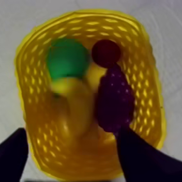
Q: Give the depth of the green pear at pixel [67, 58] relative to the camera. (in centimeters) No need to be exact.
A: It's roughly 27cm from the lens.
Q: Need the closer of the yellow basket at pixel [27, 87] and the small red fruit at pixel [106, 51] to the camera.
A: The yellow basket is nearer.
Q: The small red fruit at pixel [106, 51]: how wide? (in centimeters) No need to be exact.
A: Roughly 5cm.
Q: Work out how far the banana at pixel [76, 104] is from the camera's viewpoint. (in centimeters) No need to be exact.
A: Roughly 28cm.
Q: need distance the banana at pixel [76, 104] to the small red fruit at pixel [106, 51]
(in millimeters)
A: Estimated: 98mm.
